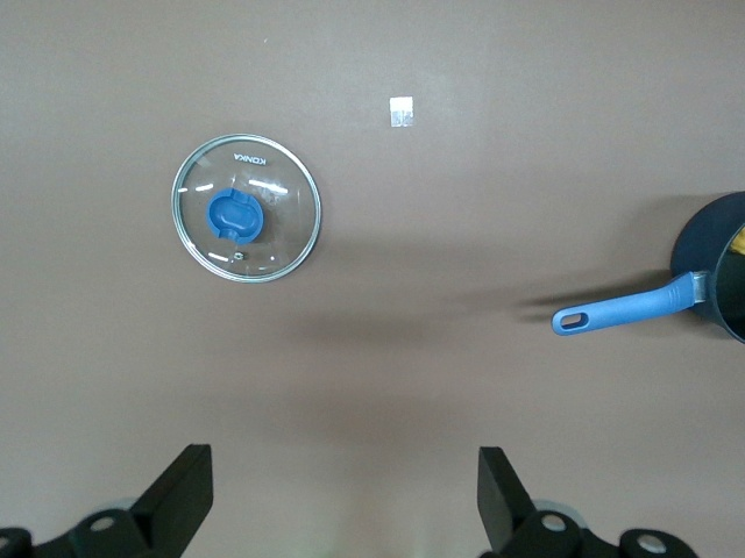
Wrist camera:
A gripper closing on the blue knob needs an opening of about 6.4 centimetres.
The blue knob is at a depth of 49.5 centimetres.
